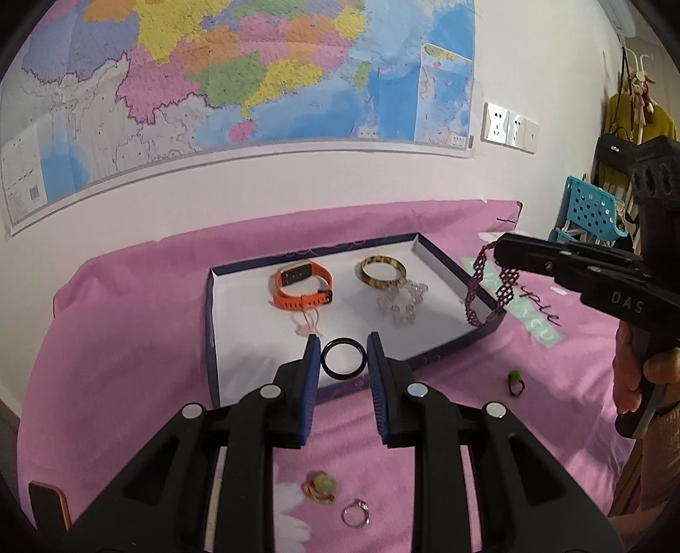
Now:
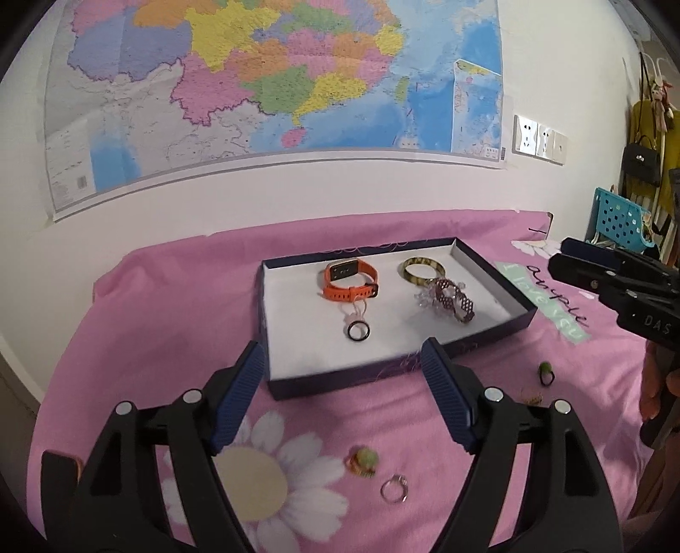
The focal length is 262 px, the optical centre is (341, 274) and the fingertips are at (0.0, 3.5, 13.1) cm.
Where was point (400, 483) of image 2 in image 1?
[361, 508]
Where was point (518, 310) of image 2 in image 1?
[483, 311]
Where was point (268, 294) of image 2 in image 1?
[217, 303]
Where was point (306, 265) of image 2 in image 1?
[257, 270]
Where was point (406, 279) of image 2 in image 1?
[363, 281]
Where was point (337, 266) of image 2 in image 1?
[288, 271]
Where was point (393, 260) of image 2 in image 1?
[351, 259]
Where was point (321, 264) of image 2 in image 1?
[272, 268]
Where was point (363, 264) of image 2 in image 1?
[317, 267]
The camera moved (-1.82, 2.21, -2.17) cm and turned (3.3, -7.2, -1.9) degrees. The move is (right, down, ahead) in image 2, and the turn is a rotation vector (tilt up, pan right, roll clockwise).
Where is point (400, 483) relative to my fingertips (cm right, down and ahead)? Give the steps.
Match in image 1: (361, 508)
Lens distortion: too large to triangulate
Depth by eye ≈ 13.5 cm
Right of the camera ≈ 4.1 cm
Down from the camera ≈ 14.5 cm
Offset = (right, down, depth) - fingertips = (4.1, 14.5, 13.5) - (0.0, 3.5, 13.1) = (4.1, 11.0, 0.4) cm
Would closing now pinch that exact spot? no
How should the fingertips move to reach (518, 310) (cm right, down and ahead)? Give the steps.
Match in image 1: (483, 311)
Lens distortion: significant, but it mostly cancels in the depth
Without the rotation = (483, 311) rotated by (-3.3, 7.2, 1.9) degrees = (529, 336)
Shift in y = 336 - 310 = 26 px
Pixels from centre = 336 - 274 = 62 px
Depth = (focal length × move down - pixels from centre × move ahead) / shift = (262 × 2.21 - 62 × (-2.17)) / 26 = (579.02 - (-134.54)) / 26 = 713.56 / 26 = 27.4 cm
Right of the camera ≈ 22.3 cm
Down from the camera ≈ 4.6 cm
Offset = (right, down, depth) - fingertips = (22.3, 4.6, 27.4) - (0.0, 3.5, 13.1) = (22.3, 1.1, 14.3) cm
Would closing now pinch that exact spot? no
